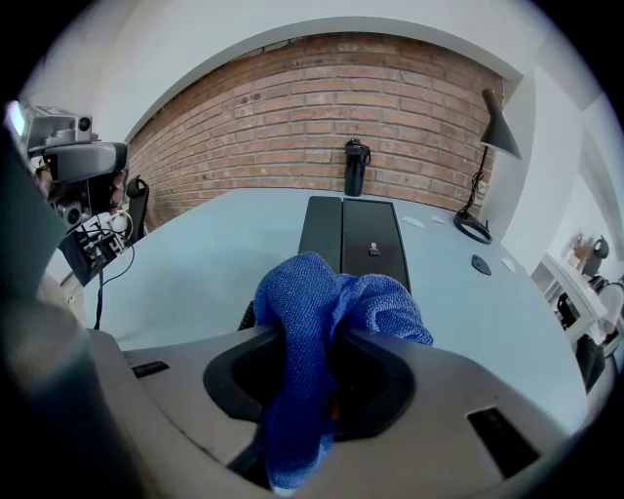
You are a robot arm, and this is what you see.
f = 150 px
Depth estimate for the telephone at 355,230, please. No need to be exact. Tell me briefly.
Approximately 168 millimetres.
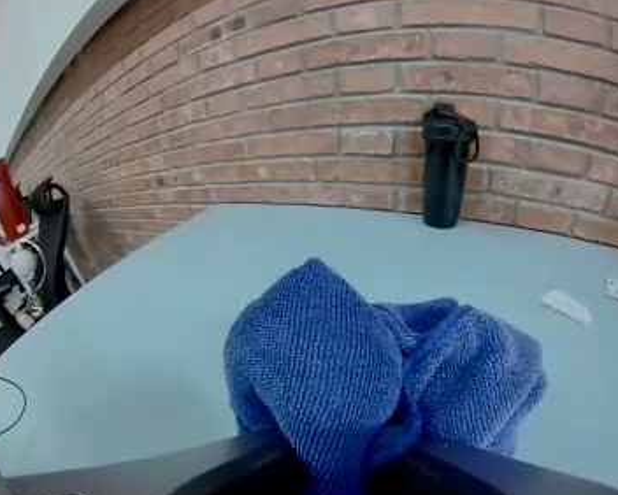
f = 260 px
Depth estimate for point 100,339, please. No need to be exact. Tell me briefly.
Approximately 331 millimetres.
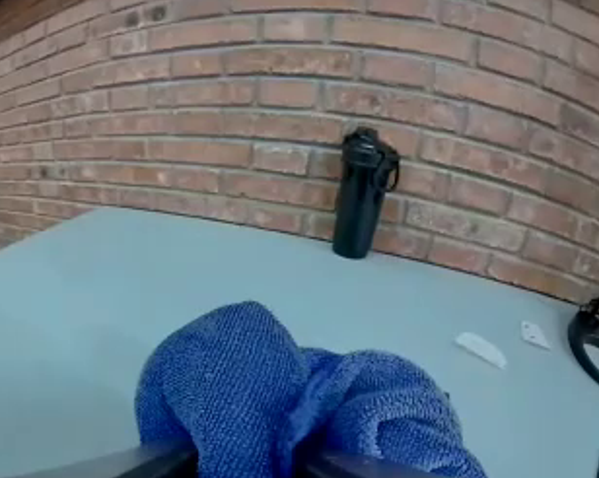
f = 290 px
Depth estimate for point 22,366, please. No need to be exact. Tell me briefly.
Approximately 196 millimetres.
